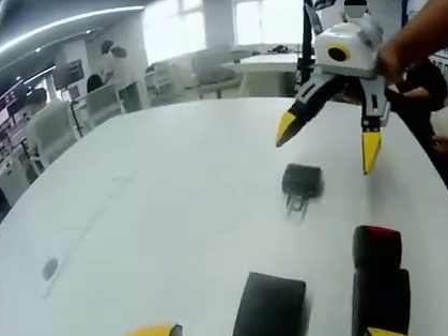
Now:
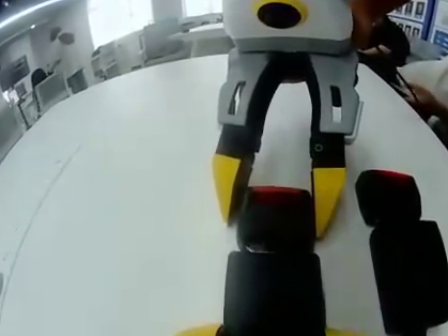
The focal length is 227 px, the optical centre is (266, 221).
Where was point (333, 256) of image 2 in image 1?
[321, 283]
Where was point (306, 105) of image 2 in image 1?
[330, 156]
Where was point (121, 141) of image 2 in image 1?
[173, 172]
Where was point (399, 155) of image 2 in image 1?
[402, 205]
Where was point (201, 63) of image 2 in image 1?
[247, 103]
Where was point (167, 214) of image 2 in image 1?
[205, 237]
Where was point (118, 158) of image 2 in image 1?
[170, 186]
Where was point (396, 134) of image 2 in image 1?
[406, 185]
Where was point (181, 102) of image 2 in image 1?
[226, 143]
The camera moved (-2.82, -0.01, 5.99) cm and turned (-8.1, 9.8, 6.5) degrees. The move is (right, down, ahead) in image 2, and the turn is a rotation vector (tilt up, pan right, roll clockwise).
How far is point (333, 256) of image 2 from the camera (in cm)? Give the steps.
In image 1: (321, 283)
Lens distortion: small
Corrected for the turn = (321, 283) rotated by (8.1, -9.8, -6.5) degrees = (285, 244)
Parallax in x = 285 - 333 = -48 px
Pixels from centre = 285 - 266 = 19 px
Depth = (focal length · move right - pixels from centre · move ahead) / parallax = (227 · (-2.82) - 19 · 5.99) / (-48) = (-640.14 - 113.81) / (-48) = -753.95 / (-48) = 15.7 cm
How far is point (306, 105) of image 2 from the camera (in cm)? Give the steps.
In image 1: (330, 156)
Lens distortion: too large to triangulate
Estimated depth ≈ 29.8 cm
